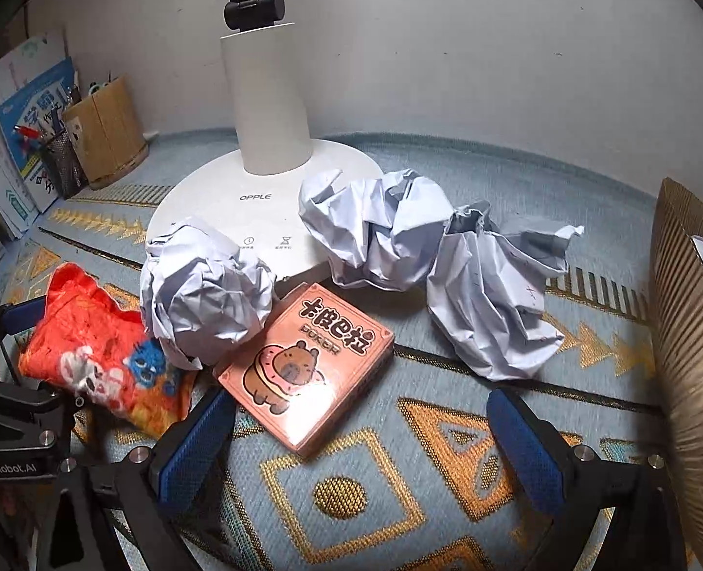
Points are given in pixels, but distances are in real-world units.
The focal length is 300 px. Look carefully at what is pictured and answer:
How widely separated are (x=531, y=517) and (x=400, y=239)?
0.387 ft

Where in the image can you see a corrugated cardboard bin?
(696, 348)

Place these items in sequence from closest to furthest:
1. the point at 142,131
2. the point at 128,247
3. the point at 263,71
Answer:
the point at 263,71 < the point at 128,247 < the point at 142,131

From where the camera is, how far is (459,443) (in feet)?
0.32

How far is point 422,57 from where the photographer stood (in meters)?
0.16

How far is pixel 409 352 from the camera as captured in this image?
0.403ft

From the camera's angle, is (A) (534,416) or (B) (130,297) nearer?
(A) (534,416)

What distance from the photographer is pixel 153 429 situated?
91 mm

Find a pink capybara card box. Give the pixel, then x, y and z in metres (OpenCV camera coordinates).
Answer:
[307, 367], at (-0.015, 0.028, 0.099)

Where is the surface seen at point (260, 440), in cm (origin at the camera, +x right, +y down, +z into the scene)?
(-3.5, 5.9, 10.1)

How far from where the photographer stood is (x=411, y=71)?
174 millimetres

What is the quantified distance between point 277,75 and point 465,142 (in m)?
0.14

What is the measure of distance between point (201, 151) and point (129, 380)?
0.26m

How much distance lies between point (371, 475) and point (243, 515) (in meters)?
0.05

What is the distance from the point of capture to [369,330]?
0.350 feet

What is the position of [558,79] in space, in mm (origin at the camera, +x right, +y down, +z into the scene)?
(140, -143, 132)

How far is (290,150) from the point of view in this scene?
17.7cm

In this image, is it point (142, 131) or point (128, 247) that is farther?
point (142, 131)

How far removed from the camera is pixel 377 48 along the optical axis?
6.57 inches
